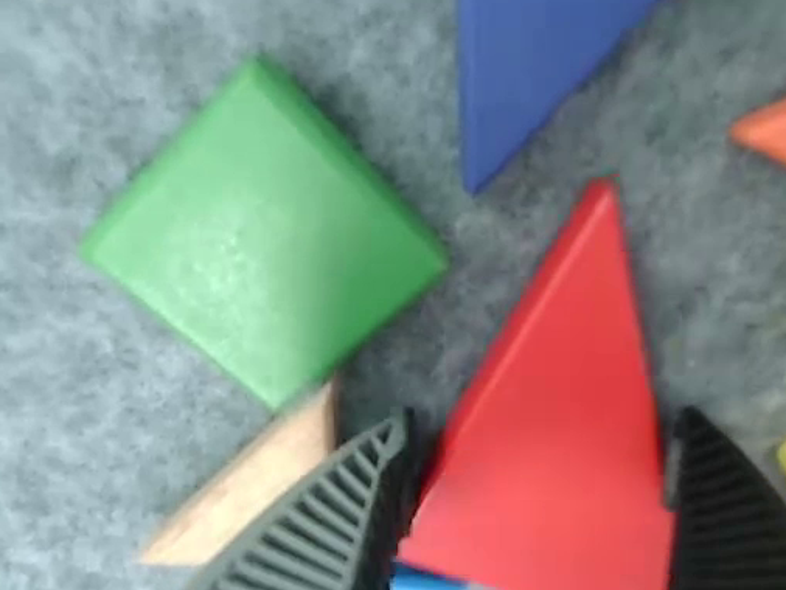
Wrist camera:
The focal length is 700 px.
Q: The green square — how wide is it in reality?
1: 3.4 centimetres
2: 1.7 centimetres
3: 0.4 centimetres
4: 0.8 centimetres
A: 1: 3.4 centimetres
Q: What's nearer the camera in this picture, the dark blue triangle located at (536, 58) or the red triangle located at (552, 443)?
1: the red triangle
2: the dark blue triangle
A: 2: the dark blue triangle
